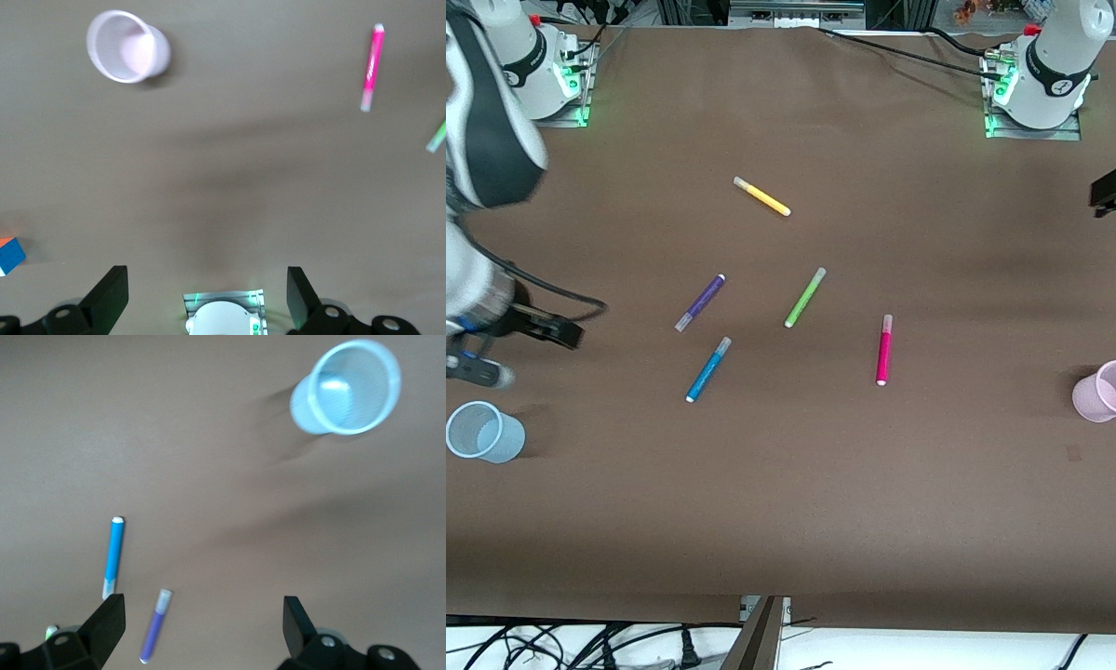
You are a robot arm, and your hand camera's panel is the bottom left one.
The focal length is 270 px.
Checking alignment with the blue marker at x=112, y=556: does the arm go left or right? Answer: left
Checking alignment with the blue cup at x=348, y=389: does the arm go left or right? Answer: right
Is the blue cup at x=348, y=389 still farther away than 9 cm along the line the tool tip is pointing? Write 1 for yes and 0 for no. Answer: 1
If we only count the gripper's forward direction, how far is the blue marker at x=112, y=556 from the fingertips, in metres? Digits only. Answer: 0.236
